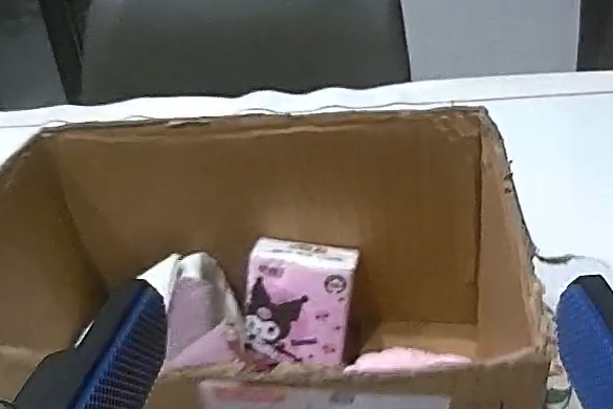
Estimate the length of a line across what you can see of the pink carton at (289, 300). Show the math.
Physical span ≈ 5.1 cm
Edges: (246, 295), (348, 309)
Span in the image = √((348 − 246)² + (309 − 295)²) = 103 px
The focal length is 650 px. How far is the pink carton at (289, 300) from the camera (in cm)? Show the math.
Distance from the camera = focal length × physical span ÷ span in the image = 650 × 5.1 ÷ 103 = 32.2 cm
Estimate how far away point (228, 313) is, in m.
0.31
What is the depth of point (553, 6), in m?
1.44
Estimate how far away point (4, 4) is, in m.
1.62
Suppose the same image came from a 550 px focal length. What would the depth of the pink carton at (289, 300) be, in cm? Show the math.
Distance from the camera = focal length × physical span ÷ span in the image = 550 × 5.1 ÷ 103 = 27.2 cm
